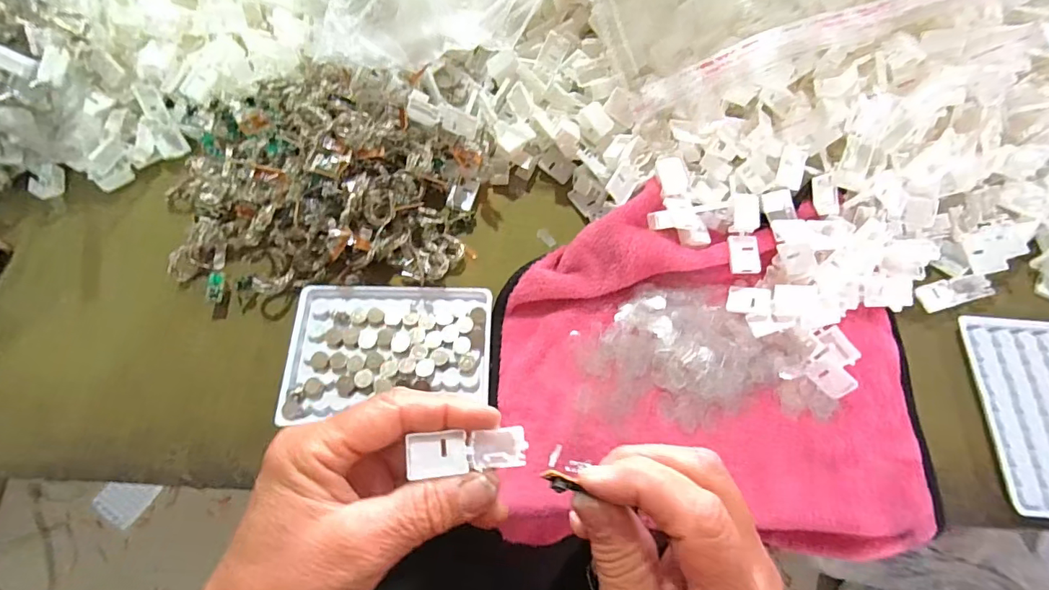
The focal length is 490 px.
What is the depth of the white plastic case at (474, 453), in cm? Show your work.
Endpoints: (405, 458), (528, 447)
True size: about 5.8 cm
Size in the image = sqrt((528 - 405)^2 + (458 - 447)^2) = 123 px
Depth = focal length * true size / size in the image = 490 * 5.8 / 123 = 23.1 cm
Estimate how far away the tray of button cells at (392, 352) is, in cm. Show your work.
Endpoints: (286, 356), (489, 355)
True size: about 13.5 cm
Size in the image = sqrt((489 - 286)^2 + (356 - 355)^2) = 203 px
Depth = focal length * true size / size in the image = 490 * 13.5 / 203 = 32.6 cm
